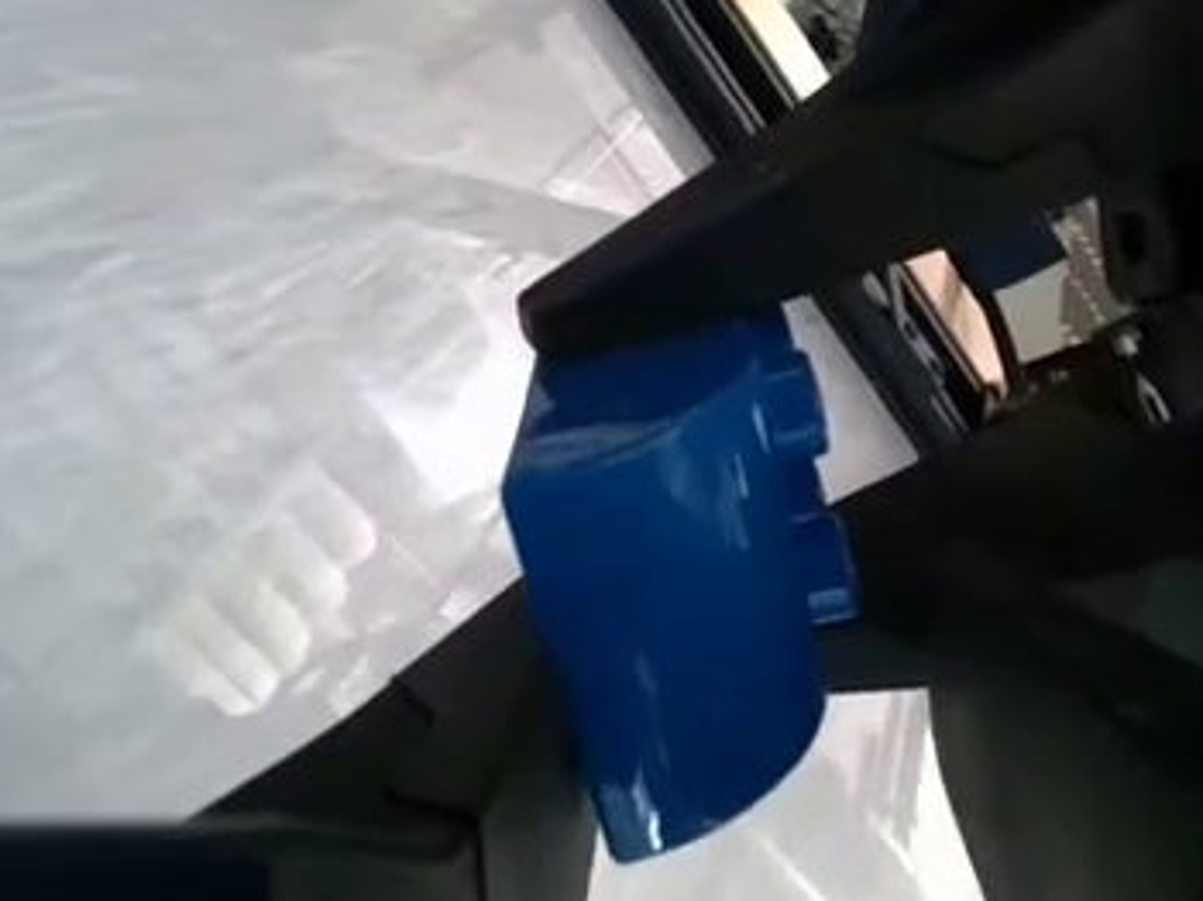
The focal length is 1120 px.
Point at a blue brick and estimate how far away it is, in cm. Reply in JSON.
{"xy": [678, 586], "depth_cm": 9.0}
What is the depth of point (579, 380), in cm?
11.1
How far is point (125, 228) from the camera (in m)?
0.224
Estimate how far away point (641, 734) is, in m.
0.091
